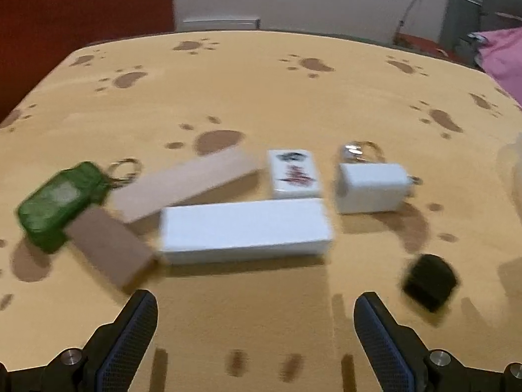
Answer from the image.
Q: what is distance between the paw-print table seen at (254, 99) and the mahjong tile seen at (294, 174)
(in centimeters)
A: roughly 12.7 cm
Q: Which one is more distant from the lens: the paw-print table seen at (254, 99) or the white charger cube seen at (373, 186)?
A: That would be the paw-print table.
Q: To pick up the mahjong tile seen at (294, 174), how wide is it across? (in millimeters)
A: Probably around 28 mm.
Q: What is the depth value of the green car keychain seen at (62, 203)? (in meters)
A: 0.163 m from the camera.
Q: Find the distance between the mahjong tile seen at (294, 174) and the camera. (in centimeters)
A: Depth: 18.3 cm.
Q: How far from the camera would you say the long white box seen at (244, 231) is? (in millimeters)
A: It's roughly 160 mm from the lens.
